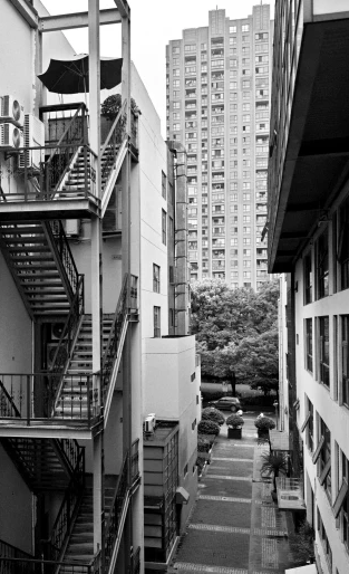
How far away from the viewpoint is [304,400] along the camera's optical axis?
2067 centimetres

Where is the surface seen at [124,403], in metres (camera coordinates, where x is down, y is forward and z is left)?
(2.37, 10.68, 1.02)

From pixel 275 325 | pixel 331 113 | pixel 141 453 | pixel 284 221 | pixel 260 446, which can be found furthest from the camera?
pixel 275 325

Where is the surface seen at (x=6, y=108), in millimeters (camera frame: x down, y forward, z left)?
(-2958, 9057, 2816)

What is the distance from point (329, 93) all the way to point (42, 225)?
469 centimetres

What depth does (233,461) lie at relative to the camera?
33.2 m

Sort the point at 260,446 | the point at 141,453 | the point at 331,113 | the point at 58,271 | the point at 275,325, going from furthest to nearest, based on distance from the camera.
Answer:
the point at 275,325 → the point at 260,446 → the point at 141,453 → the point at 58,271 → the point at 331,113

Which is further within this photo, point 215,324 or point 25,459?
point 215,324

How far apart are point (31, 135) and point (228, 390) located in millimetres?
50917

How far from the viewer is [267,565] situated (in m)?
18.7

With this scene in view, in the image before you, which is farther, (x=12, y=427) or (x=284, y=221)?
(x=284, y=221)

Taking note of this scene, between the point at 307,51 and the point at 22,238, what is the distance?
5.73 m

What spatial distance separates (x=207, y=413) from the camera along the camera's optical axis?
134 ft

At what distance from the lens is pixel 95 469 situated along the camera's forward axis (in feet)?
27.3

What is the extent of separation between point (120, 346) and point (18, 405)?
2.29 metres

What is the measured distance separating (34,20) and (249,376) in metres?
43.3

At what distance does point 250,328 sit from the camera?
187ft

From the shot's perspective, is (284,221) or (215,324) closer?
(284,221)

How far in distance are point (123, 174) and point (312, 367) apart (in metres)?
9.92

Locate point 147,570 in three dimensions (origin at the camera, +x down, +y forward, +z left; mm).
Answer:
(10053, 18337, 952)

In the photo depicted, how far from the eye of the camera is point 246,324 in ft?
189

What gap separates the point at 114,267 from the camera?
13.1m

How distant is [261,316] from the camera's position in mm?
58668
